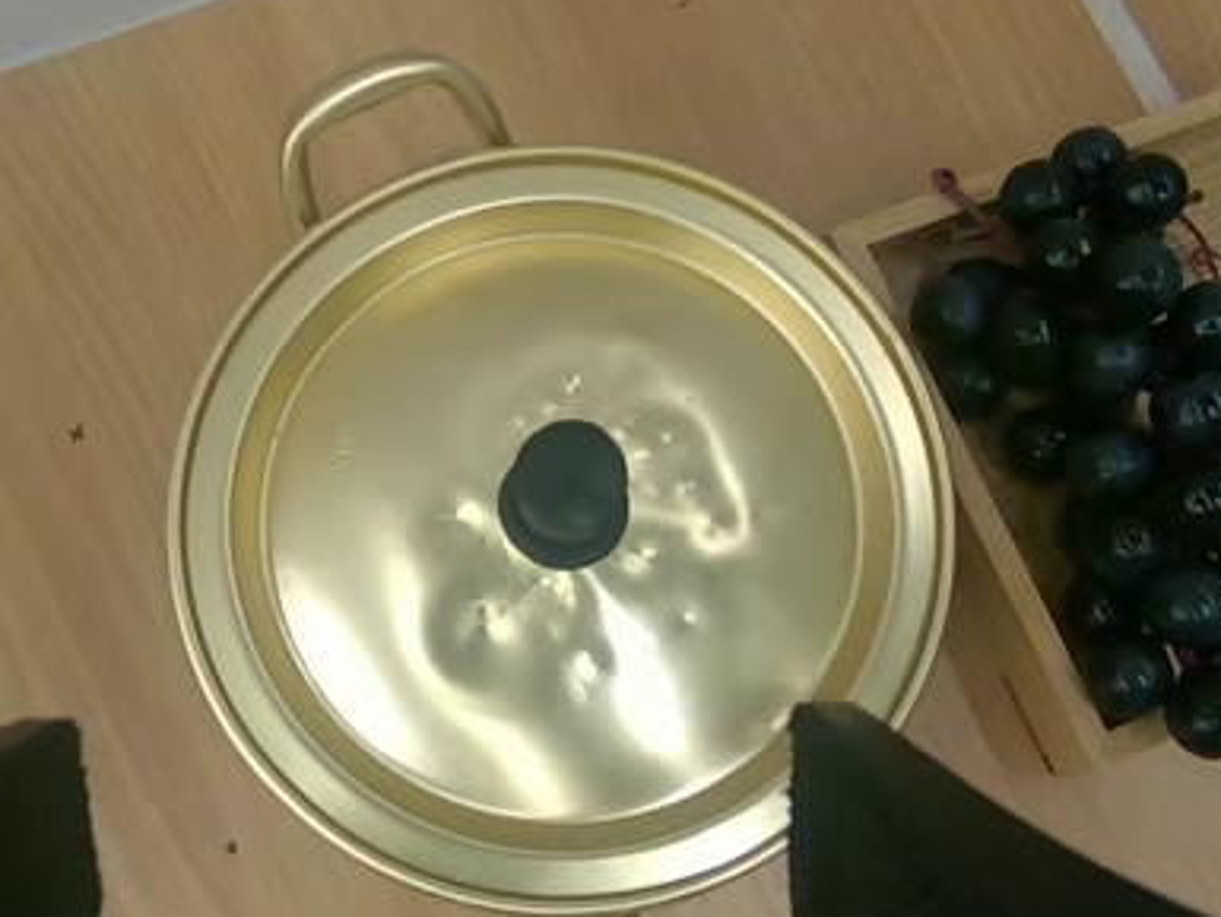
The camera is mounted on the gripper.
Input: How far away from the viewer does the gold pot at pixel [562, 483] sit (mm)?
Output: 244 millimetres
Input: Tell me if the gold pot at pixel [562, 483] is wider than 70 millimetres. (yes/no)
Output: Yes
